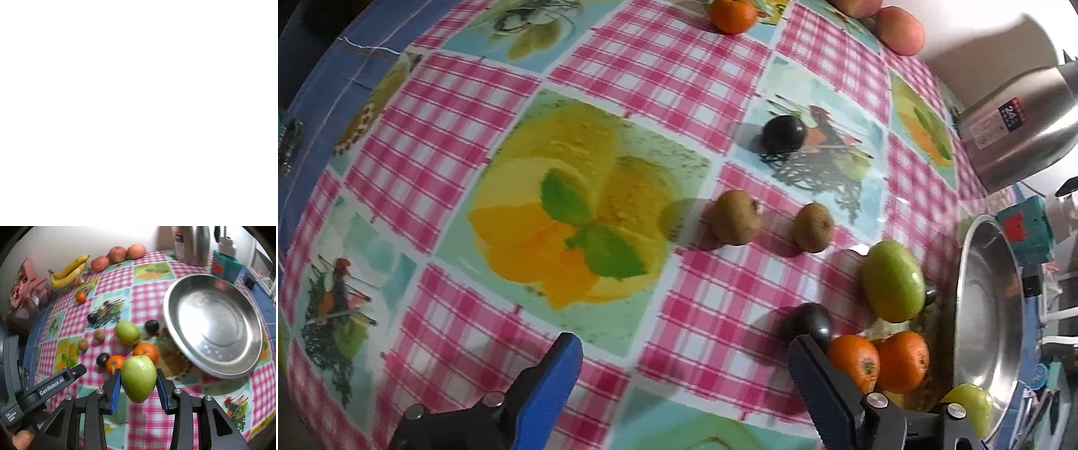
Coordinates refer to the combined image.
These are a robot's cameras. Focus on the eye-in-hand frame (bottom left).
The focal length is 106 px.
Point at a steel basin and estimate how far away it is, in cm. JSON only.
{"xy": [214, 322], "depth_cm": 17.0}
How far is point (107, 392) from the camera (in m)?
0.07
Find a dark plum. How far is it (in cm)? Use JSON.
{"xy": [151, 326], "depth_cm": 18.0}
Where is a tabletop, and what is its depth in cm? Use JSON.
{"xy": [146, 282], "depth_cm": 24.6}
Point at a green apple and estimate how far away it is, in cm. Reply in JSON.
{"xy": [139, 378], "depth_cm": 9.5}
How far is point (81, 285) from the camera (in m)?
0.34
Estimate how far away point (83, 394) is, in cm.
18.6
